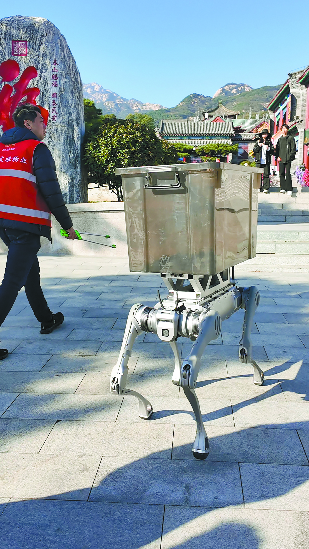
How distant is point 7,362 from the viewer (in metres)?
3.58

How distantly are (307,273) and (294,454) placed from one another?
200 inches

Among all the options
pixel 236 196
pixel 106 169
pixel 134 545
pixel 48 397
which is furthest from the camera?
pixel 106 169

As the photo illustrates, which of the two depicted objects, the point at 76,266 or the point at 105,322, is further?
the point at 76,266

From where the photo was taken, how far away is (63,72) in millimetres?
10644

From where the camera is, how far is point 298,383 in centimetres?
317

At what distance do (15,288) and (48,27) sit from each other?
30.7 feet

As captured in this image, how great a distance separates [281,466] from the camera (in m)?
2.25

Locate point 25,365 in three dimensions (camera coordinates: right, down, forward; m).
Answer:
(-0.99, 0.70, 3.50)

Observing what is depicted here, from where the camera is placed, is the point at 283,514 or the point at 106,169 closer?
the point at 283,514

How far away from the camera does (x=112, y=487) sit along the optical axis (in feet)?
6.89

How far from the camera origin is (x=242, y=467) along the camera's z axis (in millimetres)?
2237

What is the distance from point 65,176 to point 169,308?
9.34 meters

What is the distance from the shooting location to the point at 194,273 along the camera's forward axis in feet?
7.52

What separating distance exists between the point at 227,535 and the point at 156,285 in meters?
4.49

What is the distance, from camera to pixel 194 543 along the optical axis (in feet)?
5.78

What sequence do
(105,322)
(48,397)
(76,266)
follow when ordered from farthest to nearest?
(76,266) → (105,322) → (48,397)

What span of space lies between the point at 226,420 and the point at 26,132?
254cm

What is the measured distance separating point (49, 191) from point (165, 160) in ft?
46.6

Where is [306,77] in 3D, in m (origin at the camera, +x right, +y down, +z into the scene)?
(10.99, -14.30, 31.74)

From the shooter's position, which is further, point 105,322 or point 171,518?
point 105,322

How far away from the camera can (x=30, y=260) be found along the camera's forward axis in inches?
140

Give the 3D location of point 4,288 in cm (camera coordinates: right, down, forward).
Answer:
(-116, 11, 348)
